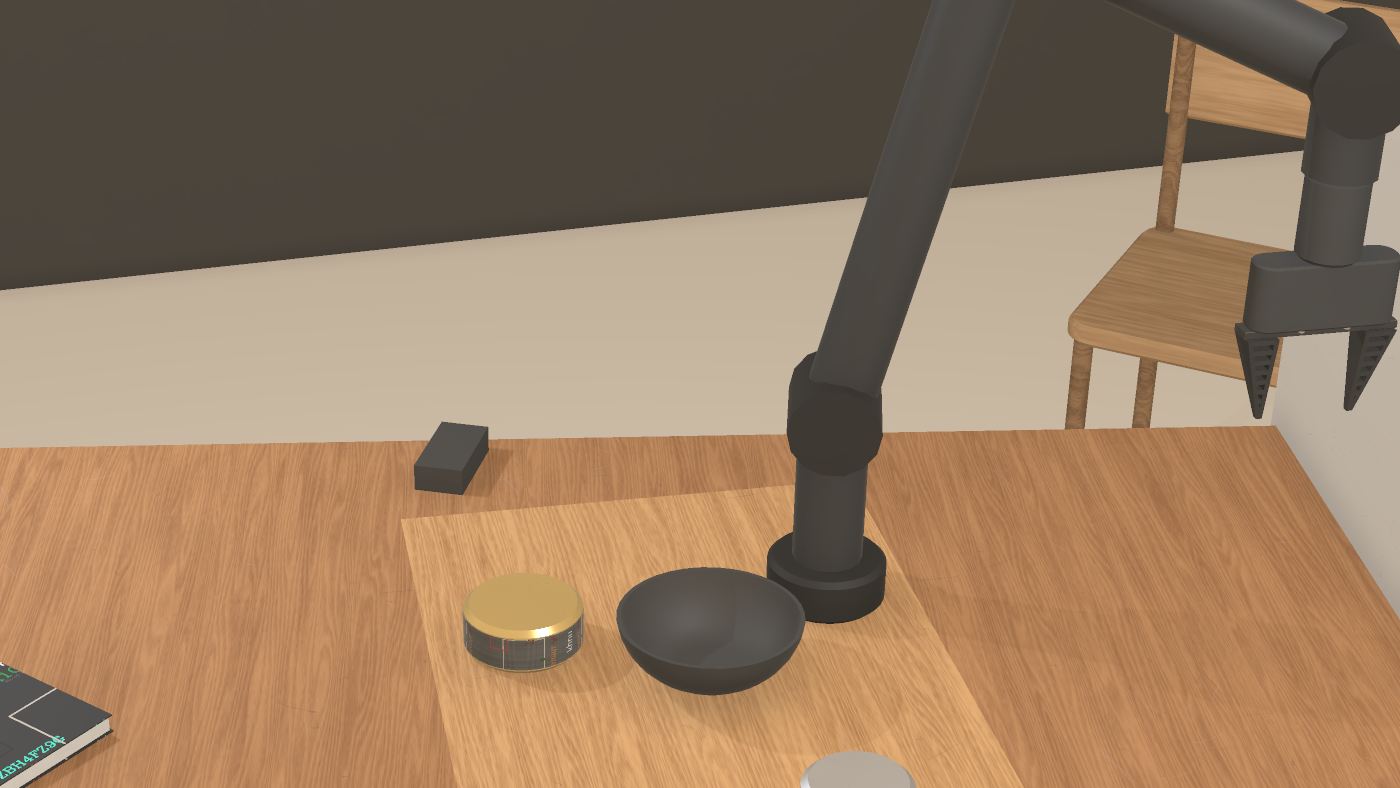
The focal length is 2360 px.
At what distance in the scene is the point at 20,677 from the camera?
5.261 ft

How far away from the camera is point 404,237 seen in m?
4.620

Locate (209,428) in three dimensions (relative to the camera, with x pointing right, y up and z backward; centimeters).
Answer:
(-81.7, -5.7, -393.4)

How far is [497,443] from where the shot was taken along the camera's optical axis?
194.8cm

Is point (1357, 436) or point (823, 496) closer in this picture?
point (823, 496)

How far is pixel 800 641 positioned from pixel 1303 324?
0.415 m

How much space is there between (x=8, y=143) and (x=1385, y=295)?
10.526 feet

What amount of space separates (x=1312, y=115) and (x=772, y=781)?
563mm

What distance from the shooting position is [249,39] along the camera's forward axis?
14.261ft

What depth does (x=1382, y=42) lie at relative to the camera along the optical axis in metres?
1.498

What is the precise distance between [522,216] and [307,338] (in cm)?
61.2

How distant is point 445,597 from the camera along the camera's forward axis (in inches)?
68.19

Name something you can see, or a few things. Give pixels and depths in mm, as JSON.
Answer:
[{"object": "can", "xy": [523, 622], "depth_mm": 1639}, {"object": "bowl", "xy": [710, 628], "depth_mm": 1687}]

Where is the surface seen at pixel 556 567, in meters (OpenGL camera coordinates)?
(-0.108, -0.130, -1.773)

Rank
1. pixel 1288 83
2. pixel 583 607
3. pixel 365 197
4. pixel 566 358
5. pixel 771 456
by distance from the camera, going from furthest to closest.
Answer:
1. pixel 365 197
2. pixel 566 358
3. pixel 771 456
4. pixel 583 607
5. pixel 1288 83

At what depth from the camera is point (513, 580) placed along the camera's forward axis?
1689 mm

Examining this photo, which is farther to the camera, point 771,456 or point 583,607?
point 771,456

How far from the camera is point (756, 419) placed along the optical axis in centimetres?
400.8
